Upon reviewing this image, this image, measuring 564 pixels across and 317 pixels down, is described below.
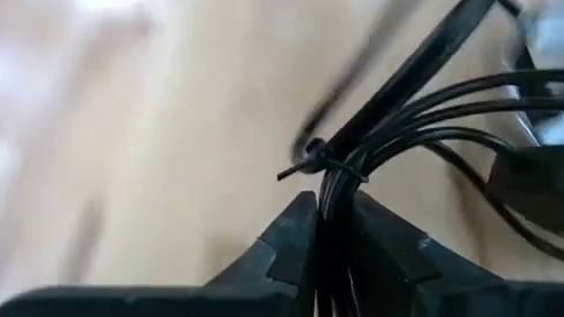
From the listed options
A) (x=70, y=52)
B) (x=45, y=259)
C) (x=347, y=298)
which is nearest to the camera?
(x=347, y=298)

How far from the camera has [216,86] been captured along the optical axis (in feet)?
0.48

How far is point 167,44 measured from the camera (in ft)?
0.51

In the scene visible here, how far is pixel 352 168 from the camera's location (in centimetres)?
10.7

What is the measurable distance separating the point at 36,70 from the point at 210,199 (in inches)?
3.59

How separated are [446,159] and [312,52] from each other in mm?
66

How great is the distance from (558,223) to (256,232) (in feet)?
0.31

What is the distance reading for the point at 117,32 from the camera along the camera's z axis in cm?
15.7

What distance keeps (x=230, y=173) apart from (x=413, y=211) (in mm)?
65

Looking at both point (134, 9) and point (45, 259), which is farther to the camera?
point (134, 9)

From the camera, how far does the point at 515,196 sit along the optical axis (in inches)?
4.30

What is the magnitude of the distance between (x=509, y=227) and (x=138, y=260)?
0.413 ft

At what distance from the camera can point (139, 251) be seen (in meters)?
0.12

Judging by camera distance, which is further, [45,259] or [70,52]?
[70,52]

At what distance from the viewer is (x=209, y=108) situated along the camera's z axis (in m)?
0.14

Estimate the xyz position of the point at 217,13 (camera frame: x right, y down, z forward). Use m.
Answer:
(-0.027, -0.062, 0.159)

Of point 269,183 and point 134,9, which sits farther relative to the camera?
point 134,9

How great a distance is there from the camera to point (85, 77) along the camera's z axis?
150mm

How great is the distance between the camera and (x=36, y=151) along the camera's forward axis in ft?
0.46

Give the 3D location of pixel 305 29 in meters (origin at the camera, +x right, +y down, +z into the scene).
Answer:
(0.010, -0.054, 0.155)

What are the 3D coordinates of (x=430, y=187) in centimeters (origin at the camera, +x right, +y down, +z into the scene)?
(5.3, 1.0, 13.2)

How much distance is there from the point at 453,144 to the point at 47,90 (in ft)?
0.51

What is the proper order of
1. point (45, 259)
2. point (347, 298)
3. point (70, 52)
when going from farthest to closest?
point (70, 52)
point (45, 259)
point (347, 298)
